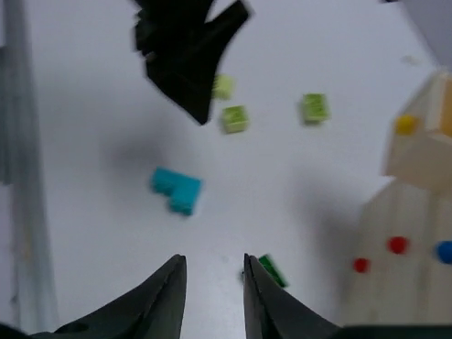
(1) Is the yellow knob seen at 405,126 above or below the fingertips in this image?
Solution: Above
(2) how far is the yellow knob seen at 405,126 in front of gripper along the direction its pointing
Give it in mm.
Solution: ~195 millimetres
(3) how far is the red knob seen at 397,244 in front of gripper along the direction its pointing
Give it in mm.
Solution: ~143 millimetres
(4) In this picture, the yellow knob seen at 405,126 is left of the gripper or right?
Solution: Right
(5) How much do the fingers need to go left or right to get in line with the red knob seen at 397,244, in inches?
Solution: Right: 7.2 inches
